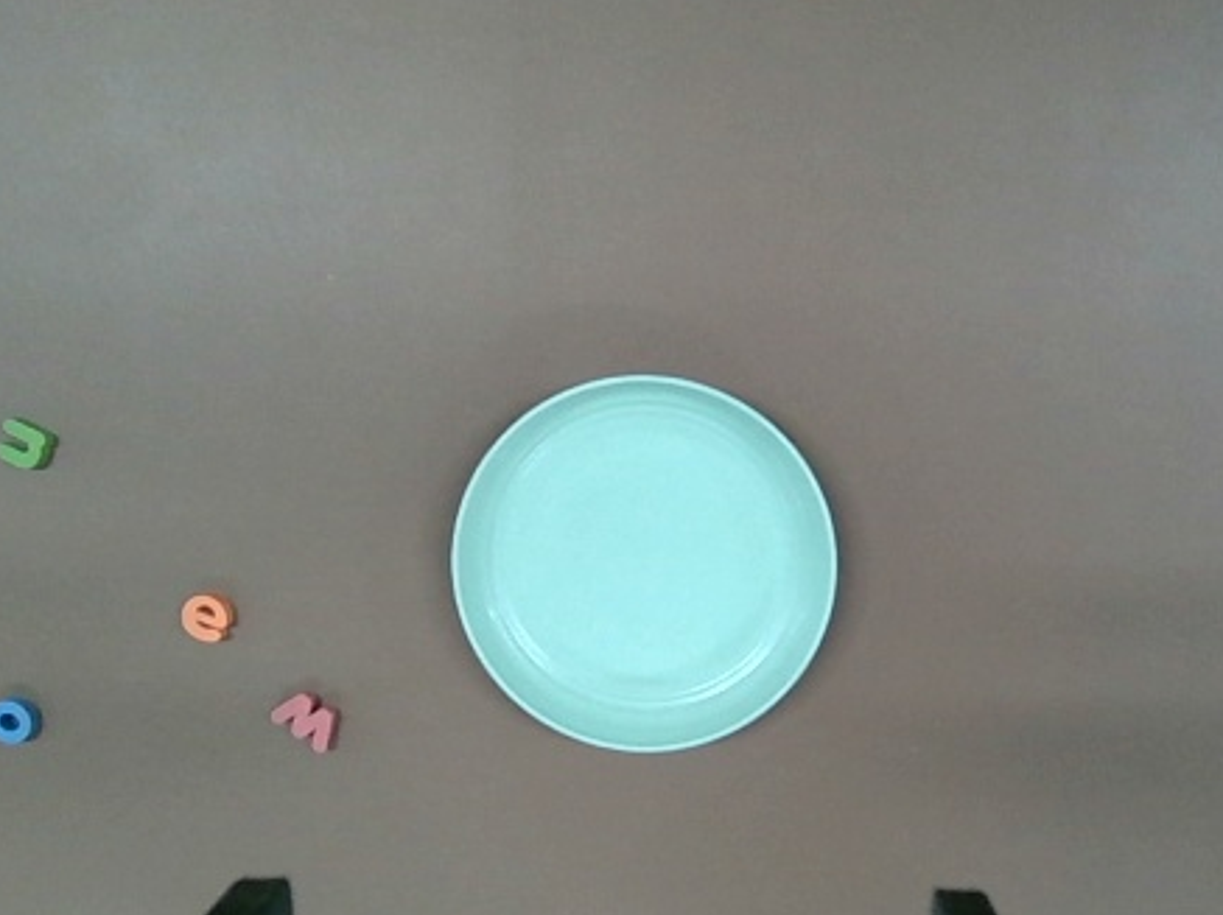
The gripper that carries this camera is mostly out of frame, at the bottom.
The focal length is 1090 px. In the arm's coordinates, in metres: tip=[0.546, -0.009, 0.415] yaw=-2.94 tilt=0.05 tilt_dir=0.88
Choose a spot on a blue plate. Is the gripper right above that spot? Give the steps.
Blue plate: pixel (645, 533)
Where the gripper would land: (692, 515)
Offset right in the picture: about -0.025 m
Offset up in the picture: about -0.009 m
Picture right, in the arm's axes = (cos(yaw), sin(yaw)) = (cos(-2.94), sin(-2.94)) = (-0.980, -0.200)
Picture up, in the arm's axes = (-sin(yaw), cos(yaw)) = (0.200, -0.980)
Move = offset right * picture right + offset up * picture up = -0.025 * (-0.980, -0.200) + (-0.009) * (0.200, -0.980) = (0.023, 0.014) m
New position = tip + move = (0.546, -0.009) + (0.023, 0.014) = (0.569, 0.005) m
Distance to move = sqrt(0.023^2 + 0.014^2) = 0.027 m
Lined up (within 0.02 m)? 0.027 >= 0.02, so no
